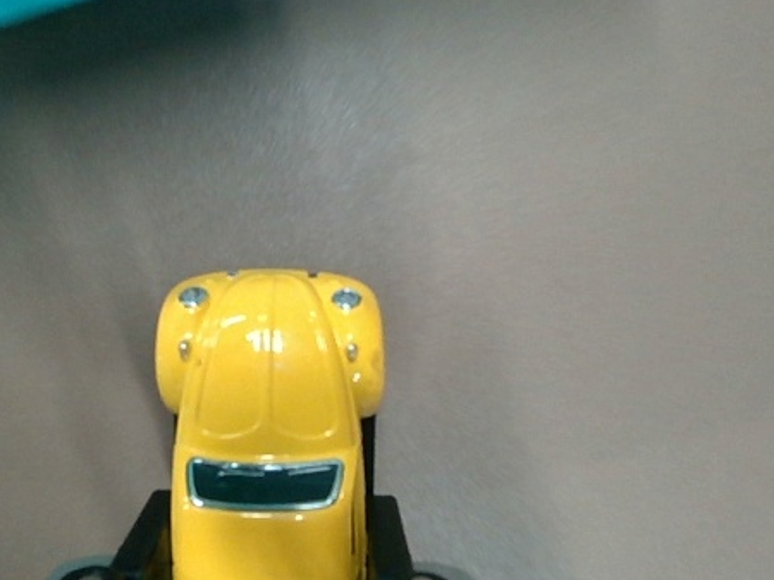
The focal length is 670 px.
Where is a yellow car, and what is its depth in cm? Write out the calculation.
Position in the image: (269, 355)
Opposite edges: (172, 489), (365, 489)
Size in the image = 365 - 172 = 193 px
True size ≈ 3.8 cm
Distance = focal length · true size / size in the image = 670 · 3.8 / 193 = 13.2 cm
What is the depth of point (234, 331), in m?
0.132
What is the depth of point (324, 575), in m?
0.127
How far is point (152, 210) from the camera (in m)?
0.190
